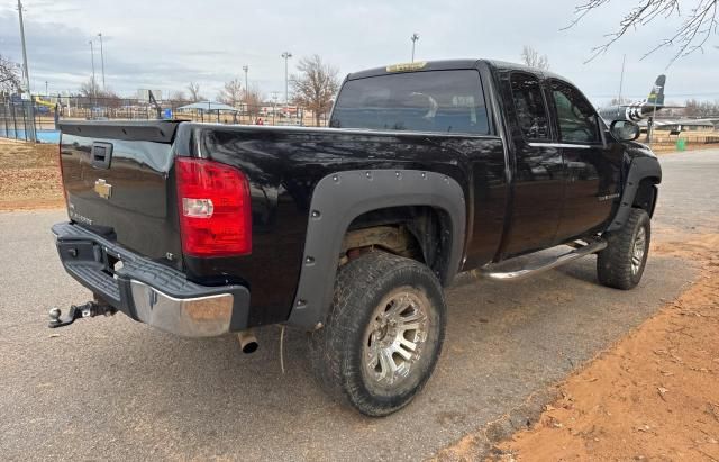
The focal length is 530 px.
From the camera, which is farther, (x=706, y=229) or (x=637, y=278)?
(x=706, y=229)

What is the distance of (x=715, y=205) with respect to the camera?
12031 mm

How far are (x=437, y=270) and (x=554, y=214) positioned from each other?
1.32 m

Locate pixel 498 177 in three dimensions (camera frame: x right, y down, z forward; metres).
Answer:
(0.91, -0.35, 3.45)

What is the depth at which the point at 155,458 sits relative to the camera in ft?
8.51

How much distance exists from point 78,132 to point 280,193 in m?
1.62

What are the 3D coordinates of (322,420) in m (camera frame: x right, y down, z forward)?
(-0.20, 1.06, 2.95)

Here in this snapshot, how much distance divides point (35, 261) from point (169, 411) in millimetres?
3774

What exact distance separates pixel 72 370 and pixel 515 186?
3.16 meters

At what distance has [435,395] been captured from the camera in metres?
3.25

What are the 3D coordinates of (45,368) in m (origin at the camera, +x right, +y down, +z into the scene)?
(-2.05, 0.89, 3.44)

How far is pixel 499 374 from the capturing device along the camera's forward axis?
3516mm

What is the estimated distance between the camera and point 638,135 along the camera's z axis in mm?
4762

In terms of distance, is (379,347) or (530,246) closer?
(379,347)

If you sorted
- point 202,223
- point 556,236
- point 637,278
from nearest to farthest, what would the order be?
point 202,223, point 556,236, point 637,278

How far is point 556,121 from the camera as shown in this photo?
165 inches

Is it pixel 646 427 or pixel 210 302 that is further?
pixel 646 427

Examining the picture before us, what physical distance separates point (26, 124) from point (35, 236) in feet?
70.8

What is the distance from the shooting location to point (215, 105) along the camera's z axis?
32.0 meters

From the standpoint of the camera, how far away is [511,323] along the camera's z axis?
446cm

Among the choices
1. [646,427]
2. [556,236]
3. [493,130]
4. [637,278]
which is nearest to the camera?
[646,427]

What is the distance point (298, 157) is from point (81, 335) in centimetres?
264

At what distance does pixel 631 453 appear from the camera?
106 inches
